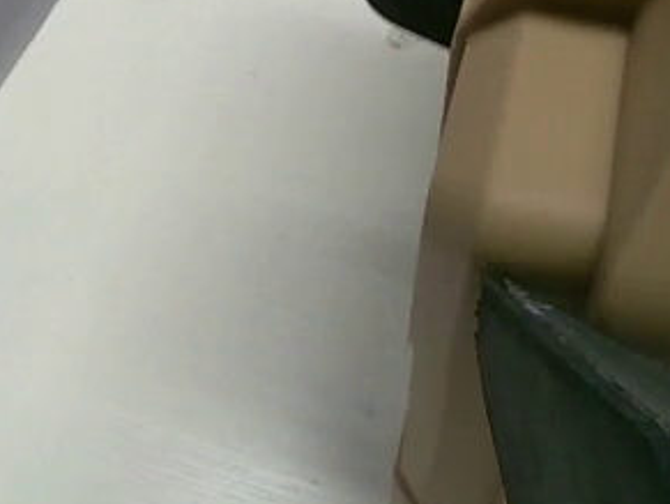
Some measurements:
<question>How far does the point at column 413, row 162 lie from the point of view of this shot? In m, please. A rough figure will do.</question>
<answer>0.64</answer>
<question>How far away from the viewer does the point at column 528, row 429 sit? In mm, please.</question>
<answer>127</answer>
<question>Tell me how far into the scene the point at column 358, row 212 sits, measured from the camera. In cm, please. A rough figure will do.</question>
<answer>61</answer>
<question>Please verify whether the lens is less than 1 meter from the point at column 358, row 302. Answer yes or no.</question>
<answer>Yes</answer>
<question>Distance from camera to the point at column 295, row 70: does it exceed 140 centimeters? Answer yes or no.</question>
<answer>No</answer>
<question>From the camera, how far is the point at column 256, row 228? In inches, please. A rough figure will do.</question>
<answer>24</answer>
